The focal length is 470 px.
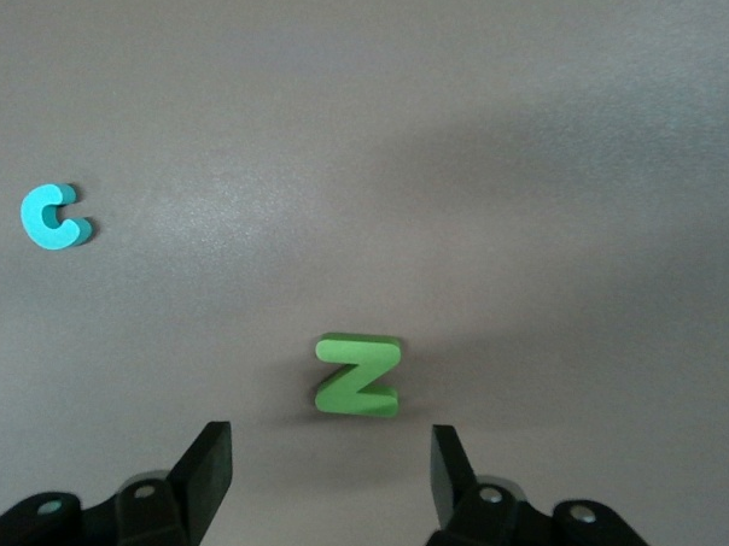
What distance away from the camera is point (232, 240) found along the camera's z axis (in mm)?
180

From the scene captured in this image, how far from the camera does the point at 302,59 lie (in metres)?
0.166

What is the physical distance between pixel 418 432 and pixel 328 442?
0.037m

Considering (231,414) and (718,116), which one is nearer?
(718,116)

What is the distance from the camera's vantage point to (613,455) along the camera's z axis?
18.0 centimetres

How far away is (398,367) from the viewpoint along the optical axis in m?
0.182

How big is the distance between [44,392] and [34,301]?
41 millimetres

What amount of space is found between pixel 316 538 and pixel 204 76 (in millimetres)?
193

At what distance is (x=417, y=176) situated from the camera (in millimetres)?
169

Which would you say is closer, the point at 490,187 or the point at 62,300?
the point at 490,187

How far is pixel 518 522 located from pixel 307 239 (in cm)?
11.5

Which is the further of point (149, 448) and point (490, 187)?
point (149, 448)

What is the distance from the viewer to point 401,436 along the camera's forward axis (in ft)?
0.614

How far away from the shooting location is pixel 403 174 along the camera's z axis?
0.169m

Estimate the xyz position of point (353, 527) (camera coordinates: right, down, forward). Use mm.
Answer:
(-5, 108, 196)

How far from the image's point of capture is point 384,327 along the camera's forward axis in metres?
0.180

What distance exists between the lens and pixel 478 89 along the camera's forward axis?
16.2 cm

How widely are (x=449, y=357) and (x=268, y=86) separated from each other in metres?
0.121

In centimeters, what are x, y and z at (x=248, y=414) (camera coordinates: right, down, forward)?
(-4.8, 5.8, 19.2)

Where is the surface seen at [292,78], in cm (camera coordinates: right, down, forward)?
(-2.6, -6.9, 16.7)

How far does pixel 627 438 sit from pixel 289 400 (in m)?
0.132
